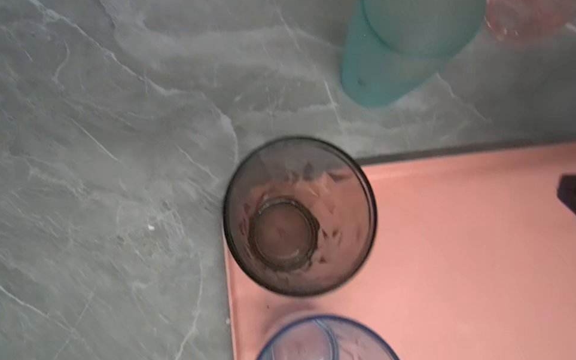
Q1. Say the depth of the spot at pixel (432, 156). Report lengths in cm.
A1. 38.5 centimeters.

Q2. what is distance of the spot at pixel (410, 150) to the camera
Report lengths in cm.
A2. I'd say 38.5 centimeters.

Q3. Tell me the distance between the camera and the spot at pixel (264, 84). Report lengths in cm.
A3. Approximately 38.7 centimeters.

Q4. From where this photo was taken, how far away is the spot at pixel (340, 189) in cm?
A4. It's 26.0 centimeters away.

